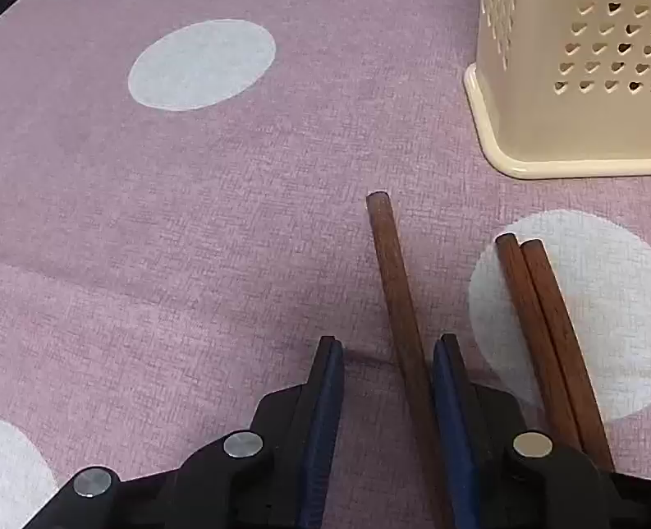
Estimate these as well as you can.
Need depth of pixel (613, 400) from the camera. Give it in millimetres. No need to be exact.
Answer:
117 millimetres
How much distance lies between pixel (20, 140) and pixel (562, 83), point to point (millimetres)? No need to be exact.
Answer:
225 millimetres
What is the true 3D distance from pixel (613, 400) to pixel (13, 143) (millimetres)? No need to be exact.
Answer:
257 millimetres
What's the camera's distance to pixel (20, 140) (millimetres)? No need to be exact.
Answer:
201 millimetres
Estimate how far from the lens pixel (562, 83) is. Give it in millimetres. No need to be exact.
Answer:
128 millimetres
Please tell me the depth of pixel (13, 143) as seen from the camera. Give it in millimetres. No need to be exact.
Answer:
200 millimetres
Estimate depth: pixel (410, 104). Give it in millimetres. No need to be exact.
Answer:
182 millimetres
